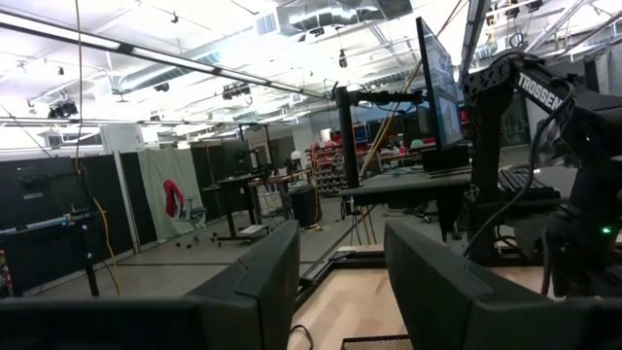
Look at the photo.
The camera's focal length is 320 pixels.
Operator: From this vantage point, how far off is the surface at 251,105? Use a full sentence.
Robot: The surface at 251,105 appears at a camera distance of 5.39 m.
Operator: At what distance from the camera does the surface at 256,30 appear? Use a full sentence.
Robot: Seen from the camera, the surface at 256,30 lies at a depth of 3.78 m.
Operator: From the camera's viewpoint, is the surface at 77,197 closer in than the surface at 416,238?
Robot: no
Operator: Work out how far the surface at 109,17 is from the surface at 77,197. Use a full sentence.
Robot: A string stretched from the surface at 109,17 to the surface at 77,197 would measure 2.04 m.
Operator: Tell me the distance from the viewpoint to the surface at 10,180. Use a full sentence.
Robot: The scene depth at the surface at 10,180 is 3.22 m.
